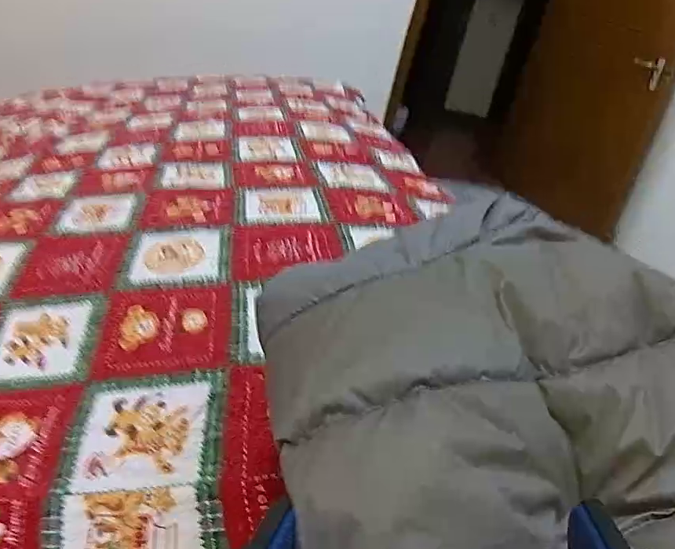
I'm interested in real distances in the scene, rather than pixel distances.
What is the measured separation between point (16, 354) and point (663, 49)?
94.15 inches

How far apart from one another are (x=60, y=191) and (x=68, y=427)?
1.101 feet

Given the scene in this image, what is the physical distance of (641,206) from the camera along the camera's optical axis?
1927 millimetres

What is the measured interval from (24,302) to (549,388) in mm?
337

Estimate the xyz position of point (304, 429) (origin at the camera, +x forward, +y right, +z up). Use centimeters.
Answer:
(15.1, -1.1, -4.9)

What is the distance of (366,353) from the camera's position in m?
0.168

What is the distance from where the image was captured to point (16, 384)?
0.236 meters

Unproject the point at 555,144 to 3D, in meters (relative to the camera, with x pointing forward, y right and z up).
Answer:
(2.398, 1.134, 0.749)

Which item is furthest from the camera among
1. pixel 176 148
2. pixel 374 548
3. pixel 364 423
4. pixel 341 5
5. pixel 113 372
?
pixel 341 5

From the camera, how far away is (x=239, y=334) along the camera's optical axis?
29.6 centimetres

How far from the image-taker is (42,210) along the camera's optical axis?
42.3 centimetres

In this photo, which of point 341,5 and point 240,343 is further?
point 341,5

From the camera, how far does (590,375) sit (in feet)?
0.550

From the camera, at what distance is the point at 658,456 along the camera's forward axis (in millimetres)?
139

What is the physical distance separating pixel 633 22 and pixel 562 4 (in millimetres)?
615

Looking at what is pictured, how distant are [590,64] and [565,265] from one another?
249.7cm

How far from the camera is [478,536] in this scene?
109 mm

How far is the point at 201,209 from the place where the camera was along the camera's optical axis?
0.445 m

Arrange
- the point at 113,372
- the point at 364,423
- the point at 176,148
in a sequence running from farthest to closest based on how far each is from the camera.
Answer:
1. the point at 176,148
2. the point at 113,372
3. the point at 364,423

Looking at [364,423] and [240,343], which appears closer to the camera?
[364,423]

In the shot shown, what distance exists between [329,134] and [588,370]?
2.010ft

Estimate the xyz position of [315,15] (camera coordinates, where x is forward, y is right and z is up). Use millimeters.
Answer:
(1876, -142, 1113)

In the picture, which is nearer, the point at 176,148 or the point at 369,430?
the point at 369,430
